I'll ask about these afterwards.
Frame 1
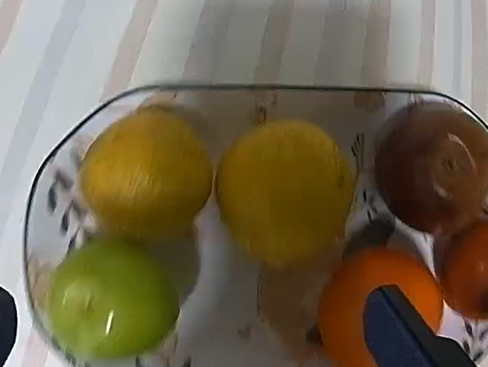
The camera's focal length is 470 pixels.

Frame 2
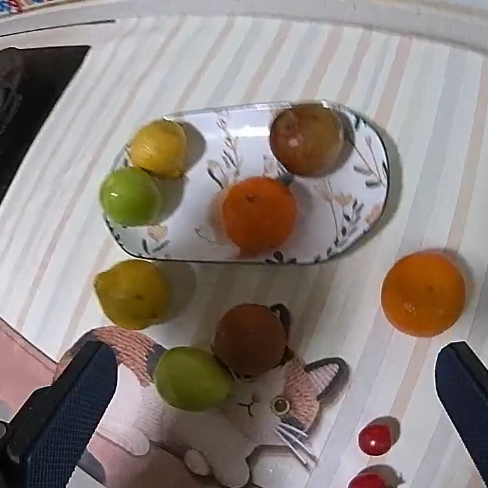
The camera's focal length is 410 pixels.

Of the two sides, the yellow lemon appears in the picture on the left.
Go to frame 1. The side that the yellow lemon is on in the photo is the left.
